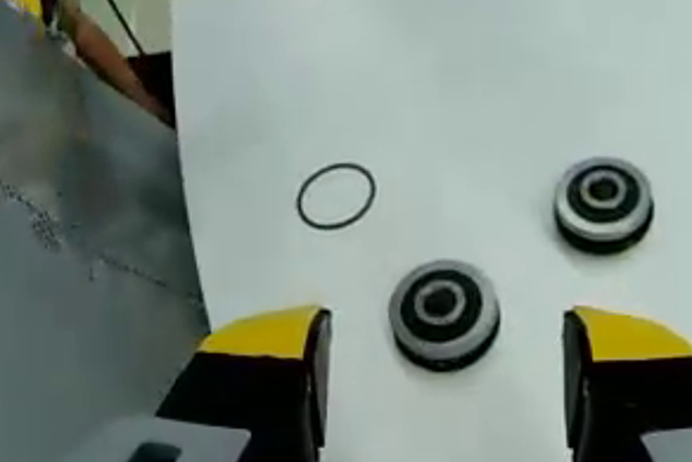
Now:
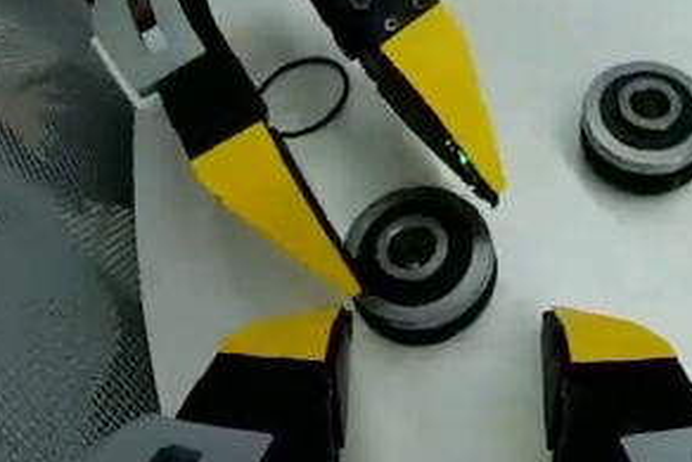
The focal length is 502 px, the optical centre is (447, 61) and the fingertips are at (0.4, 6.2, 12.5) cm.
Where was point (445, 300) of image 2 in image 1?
[464, 337]
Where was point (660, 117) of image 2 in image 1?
[611, 199]
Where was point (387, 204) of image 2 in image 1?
[420, 274]
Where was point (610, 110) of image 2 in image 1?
[574, 196]
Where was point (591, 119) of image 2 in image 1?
[561, 203]
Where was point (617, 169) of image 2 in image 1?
[582, 237]
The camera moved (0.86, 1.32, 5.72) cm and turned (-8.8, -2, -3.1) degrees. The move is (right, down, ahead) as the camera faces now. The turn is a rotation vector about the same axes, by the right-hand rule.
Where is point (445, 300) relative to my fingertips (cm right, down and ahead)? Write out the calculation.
In image 1: (464, 337)
Lens distortion: too large to triangulate
Depth ≈ 11.5 cm
Right of the camera ≈ -0.1 cm
Down from the camera ≈ 5.9 cm
Offset = (right, down, depth) − fingertips = (-0.1, 5.9, 11.5) − (0.4, 6.2, 12.5) = (-0.5, -0.3, -1.0) cm
Between the fingers? yes
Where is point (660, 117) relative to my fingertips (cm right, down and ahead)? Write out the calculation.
In image 1: (611, 199)
Lens distortion: significant, but it mostly cancels in the depth
With the camera's turn undone = (611, 199) rotated by (8.8, 2, 3.1) degrees = (620, 129)
Disparity in x = 620 − 660 = -40 px
Pixels from centre = 620 − 447 = 173 px
Depth = (focal length × move right − pixels from centre × move ahead) ÷ disparity = (502 × 0.86 − 173 × 5.72) ÷ (-40) = (431.72 − 989.56) ÷ (-40) = -557.84 ÷ (-40) = 13.9 cm
Right of the camera ≈ 6.3 cm
Down from the camera ≈ 1.6 cm
Offset = (right, down, depth) − fingertips = (6.3, 1.6, 13.9) − (0.4, 6.2, 12.5) = (5.9, -4.6, 1.4) cm
Between the fingers? no
